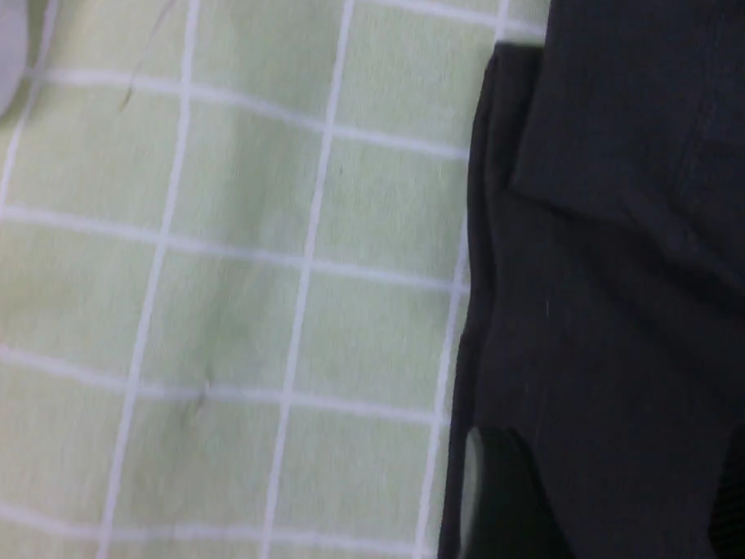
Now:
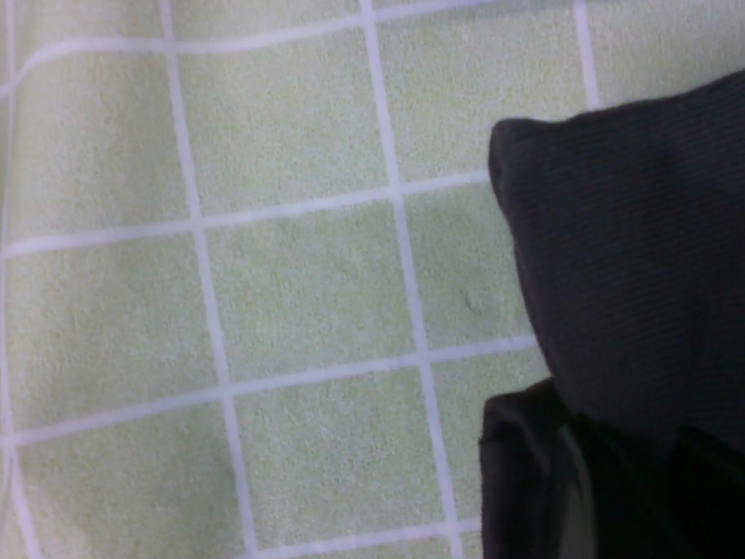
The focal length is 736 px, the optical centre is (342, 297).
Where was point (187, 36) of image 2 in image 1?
out of view
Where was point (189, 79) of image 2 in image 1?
out of view
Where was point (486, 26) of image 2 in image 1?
out of view
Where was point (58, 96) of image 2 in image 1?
out of view
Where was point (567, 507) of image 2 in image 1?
on the gripper
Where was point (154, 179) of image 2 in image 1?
out of view
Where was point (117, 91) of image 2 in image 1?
out of view
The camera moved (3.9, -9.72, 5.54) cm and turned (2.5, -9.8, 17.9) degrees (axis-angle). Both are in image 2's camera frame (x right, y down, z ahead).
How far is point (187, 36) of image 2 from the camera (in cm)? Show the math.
Match in image 1: out of view, so can't triangulate
Depth ≈ 15.6 cm
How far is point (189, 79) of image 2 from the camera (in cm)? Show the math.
Match in image 1: out of view, so can't triangulate
Depth ≈ 15.7 cm
